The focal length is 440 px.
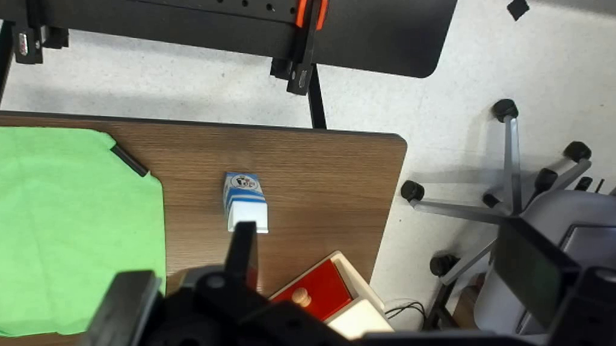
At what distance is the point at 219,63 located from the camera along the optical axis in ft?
3.817

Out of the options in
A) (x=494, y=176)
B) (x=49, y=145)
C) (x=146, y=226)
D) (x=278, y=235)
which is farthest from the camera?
(x=494, y=176)

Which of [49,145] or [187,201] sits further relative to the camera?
[187,201]

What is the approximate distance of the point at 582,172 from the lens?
5.070 feet

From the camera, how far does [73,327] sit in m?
0.576

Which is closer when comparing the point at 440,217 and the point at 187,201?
the point at 187,201

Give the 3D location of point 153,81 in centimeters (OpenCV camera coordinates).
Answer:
(-39.8, -23.6, 114.6)

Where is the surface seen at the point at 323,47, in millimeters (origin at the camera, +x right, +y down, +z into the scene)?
(17, -140, 500)

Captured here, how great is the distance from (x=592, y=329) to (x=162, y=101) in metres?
1.189

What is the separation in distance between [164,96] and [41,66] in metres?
0.289

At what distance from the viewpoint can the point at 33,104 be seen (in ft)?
3.617

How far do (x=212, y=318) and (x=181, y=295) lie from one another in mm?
13

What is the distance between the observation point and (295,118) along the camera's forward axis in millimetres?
1271

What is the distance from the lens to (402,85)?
52.43 inches

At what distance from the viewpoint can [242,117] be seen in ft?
4.054

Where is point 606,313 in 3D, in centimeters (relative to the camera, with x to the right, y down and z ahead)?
(6.3, 3.0, 9.3)

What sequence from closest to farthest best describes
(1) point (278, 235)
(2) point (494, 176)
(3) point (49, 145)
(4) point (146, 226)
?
(3) point (49, 145), (4) point (146, 226), (1) point (278, 235), (2) point (494, 176)

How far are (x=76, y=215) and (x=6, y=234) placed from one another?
78 mm

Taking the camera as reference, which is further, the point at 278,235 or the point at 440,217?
the point at 440,217

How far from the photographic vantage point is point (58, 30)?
0.451m

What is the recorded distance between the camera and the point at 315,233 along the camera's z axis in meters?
0.613

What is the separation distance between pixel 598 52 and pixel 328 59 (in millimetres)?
1323

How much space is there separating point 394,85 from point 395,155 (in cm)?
78.6
